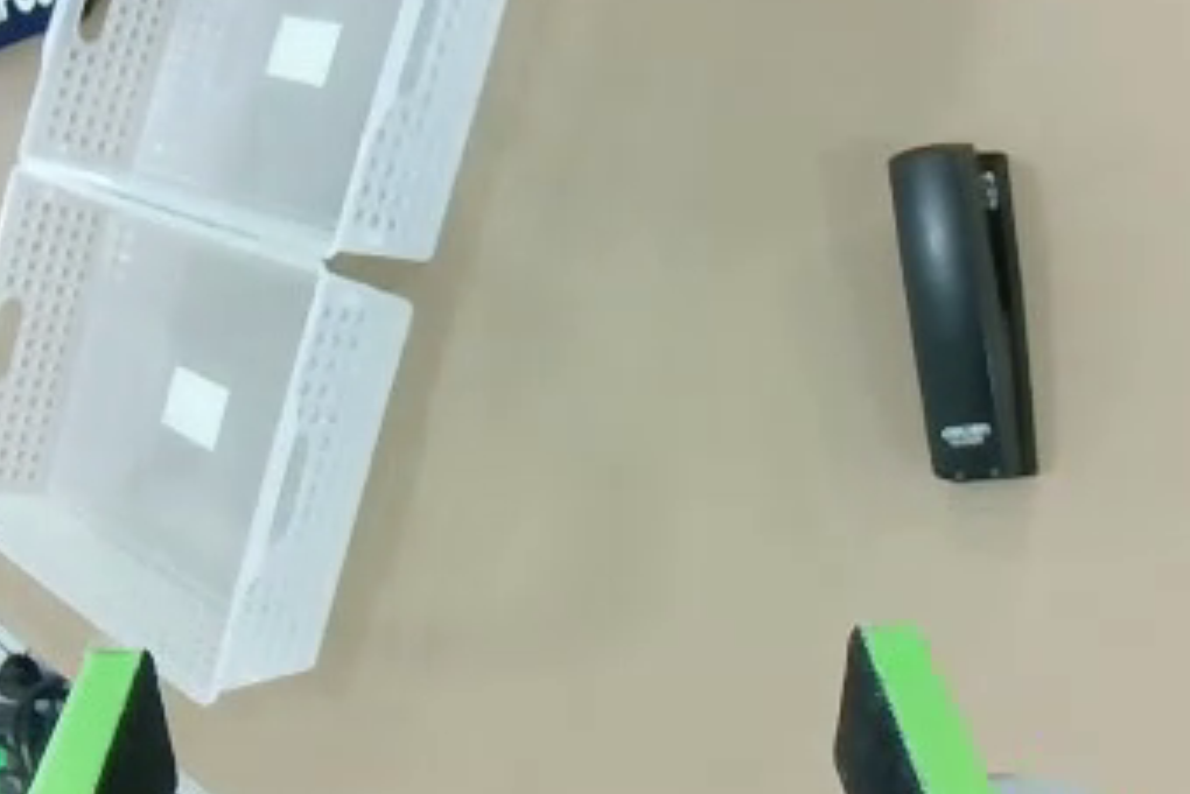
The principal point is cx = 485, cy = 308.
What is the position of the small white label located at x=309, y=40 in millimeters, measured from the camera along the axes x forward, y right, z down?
[687, -97, -148]
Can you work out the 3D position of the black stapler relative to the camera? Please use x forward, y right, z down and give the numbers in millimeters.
[406, 157, -40]
